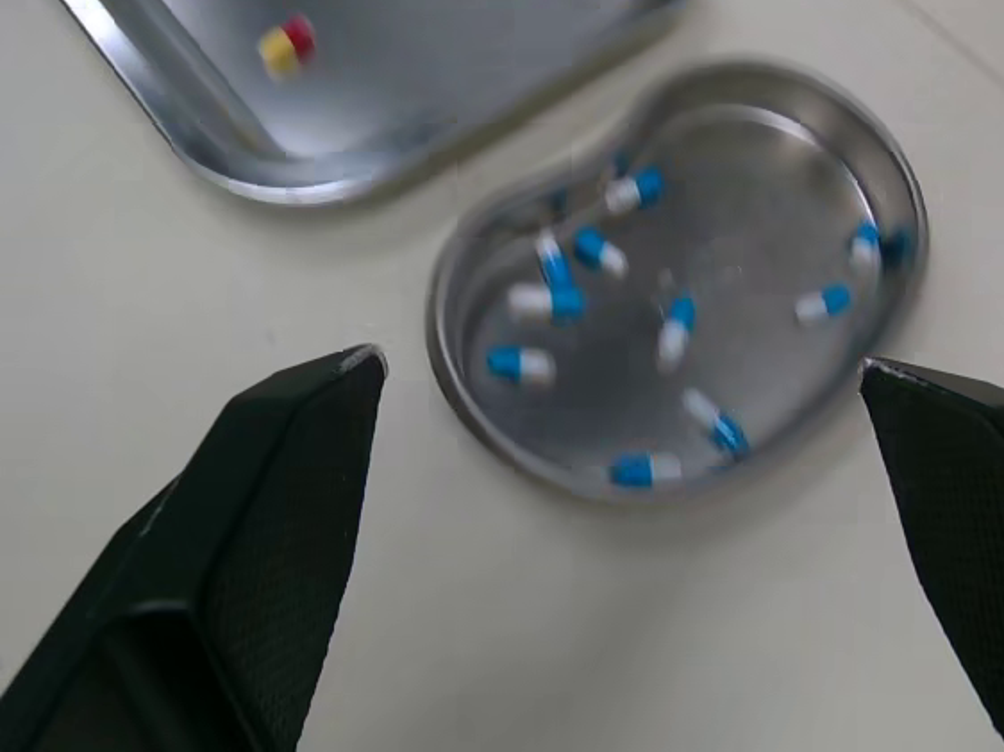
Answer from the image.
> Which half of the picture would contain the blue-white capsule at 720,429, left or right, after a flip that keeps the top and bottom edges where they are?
left
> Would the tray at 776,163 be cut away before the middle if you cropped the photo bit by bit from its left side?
no
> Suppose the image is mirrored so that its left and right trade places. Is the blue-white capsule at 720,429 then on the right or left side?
left
